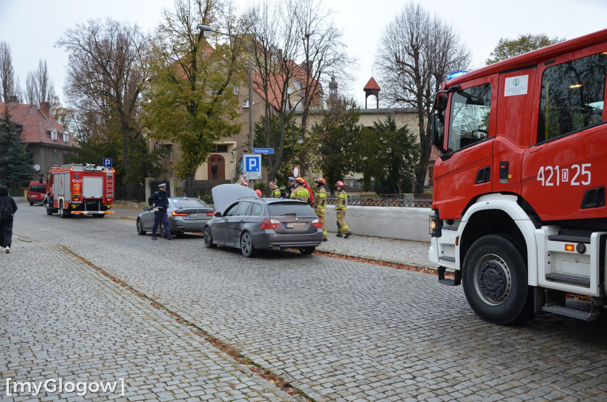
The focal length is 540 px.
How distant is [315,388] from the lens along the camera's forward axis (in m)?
4.38

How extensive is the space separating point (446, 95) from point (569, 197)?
2.45 m

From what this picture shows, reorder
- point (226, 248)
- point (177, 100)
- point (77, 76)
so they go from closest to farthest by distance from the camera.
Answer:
point (226, 248) → point (177, 100) → point (77, 76)

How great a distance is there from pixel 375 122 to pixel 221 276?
4131 cm

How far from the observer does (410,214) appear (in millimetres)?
16266

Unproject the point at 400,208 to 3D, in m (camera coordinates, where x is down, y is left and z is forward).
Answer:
(0.23, -3.01, 16.77)

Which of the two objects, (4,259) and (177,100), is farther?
(177,100)

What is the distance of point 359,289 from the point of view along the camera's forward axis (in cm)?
873

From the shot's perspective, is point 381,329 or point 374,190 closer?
point 381,329

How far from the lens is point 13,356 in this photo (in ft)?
16.9

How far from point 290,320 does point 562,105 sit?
3.91m

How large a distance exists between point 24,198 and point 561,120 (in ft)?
199

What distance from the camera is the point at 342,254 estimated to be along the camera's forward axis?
530 inches

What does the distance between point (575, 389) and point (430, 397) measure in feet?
3.88

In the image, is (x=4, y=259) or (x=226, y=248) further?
(x=226, y=248)

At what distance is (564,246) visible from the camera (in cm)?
543

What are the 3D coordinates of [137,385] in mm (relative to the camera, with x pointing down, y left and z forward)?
(1512, 1361, 4434)

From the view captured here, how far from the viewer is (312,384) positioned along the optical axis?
4473 mm

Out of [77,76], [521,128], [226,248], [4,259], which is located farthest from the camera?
[77,76]

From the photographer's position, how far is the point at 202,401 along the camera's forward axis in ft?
13.5

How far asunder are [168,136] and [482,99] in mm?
28217

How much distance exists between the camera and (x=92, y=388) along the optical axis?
4344 mm

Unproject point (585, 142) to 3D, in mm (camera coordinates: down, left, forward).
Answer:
(-568, -2742, 5250)
